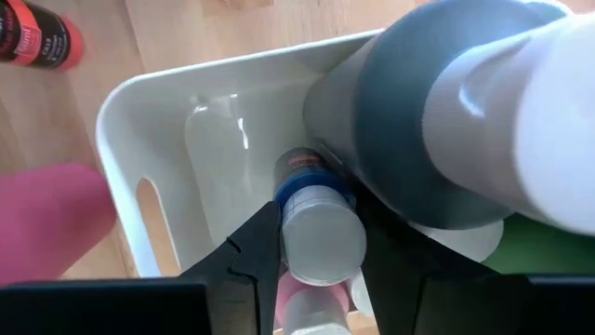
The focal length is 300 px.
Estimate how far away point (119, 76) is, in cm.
18.7
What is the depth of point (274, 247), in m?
0.080
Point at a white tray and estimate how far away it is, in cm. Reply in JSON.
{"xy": [199, 122], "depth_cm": 19.2}
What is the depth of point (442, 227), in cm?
6.6
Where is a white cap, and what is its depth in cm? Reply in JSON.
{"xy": [323, 232], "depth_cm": 8.9}
